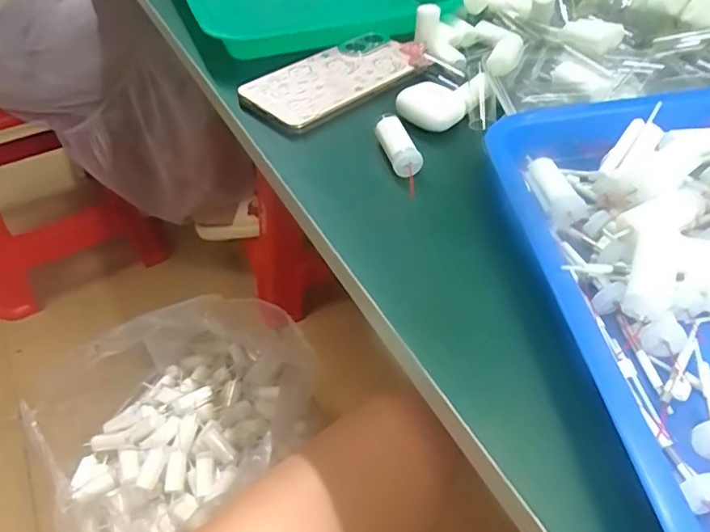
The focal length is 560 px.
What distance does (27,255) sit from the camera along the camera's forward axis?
1.151 m

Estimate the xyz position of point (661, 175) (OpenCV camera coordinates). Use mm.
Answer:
(185, -54, 339)

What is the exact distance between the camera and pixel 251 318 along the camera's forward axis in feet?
2.287

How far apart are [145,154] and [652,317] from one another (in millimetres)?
944

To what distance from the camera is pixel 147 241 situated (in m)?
1.232

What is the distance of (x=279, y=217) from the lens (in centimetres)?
112.7

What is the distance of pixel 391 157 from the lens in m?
0.394

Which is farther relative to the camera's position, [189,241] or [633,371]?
[189,241]

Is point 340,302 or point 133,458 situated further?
point 340,302

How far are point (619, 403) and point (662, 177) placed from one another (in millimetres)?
152

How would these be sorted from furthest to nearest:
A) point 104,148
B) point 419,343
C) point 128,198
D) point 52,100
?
point 128,198
point 104,148
point 52,100
point 419,343

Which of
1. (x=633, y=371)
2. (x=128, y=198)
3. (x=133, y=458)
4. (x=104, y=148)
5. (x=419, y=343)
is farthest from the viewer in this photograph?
(x=128, y=198)

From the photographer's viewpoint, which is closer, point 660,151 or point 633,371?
point 633,371

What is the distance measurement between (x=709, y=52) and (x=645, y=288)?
0.306m

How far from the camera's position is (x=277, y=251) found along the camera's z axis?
118.8cm

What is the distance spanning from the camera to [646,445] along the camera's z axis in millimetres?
251

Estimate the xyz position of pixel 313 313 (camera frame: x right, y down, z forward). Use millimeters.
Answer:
(-92, 104, 1241)

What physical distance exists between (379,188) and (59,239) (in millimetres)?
982

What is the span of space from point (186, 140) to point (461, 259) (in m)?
0.788

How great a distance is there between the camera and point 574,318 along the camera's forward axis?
298 millimetres

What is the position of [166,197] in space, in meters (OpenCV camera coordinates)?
(-0.373, -0.135, 1.116)

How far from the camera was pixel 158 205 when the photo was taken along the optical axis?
1132mm

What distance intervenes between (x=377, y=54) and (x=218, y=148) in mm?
567
